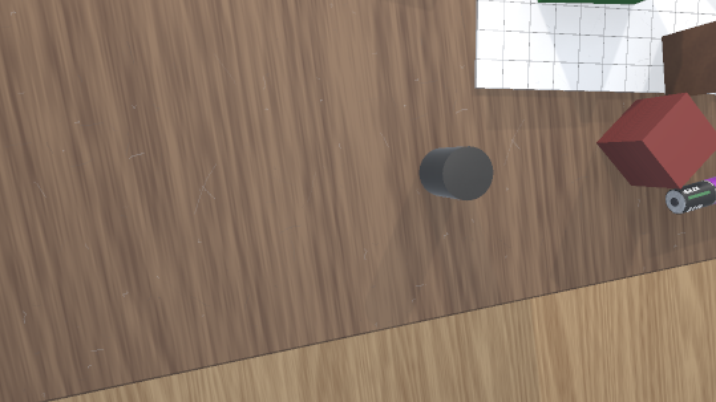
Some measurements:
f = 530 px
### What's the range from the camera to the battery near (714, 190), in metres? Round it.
0.37 m

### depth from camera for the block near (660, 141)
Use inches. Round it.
13 in

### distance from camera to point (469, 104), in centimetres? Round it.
35 cm

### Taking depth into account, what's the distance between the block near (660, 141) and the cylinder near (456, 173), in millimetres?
134 mm

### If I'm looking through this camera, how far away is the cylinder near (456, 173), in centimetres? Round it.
31 cm

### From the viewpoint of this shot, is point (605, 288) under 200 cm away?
Yes

